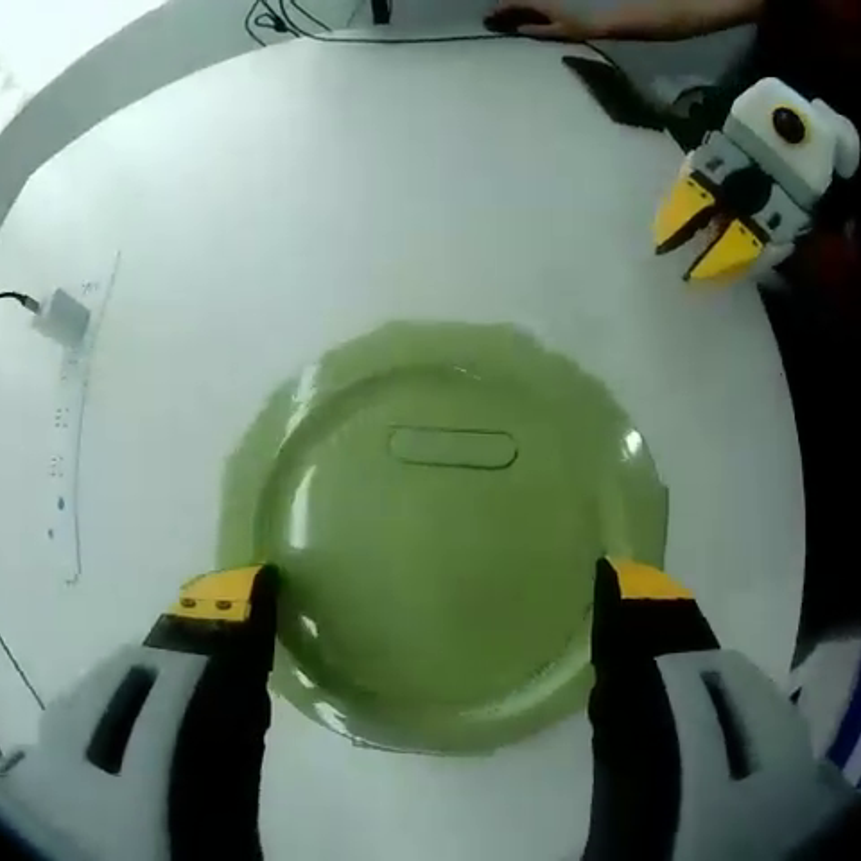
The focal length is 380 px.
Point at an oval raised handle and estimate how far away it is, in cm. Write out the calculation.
Position in the image: (452, 445)
Edge pixels: (388, 444), (516, 451)
Size in pixels = √((516 - 388)² + (451 - 444)²) = 128 px
True size ≈ 4.2 cm
Depth = focal length · true size / size in pixels = 380 · 4.2 / 128 = 12.5 cm
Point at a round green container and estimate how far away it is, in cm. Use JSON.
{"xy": [443, 546], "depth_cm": 11.5}
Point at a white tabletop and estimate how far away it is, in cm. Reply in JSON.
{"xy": [373, 216], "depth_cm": 24.0}
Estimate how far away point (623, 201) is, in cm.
24.1
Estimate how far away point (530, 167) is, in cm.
25.1
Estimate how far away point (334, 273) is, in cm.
22.9
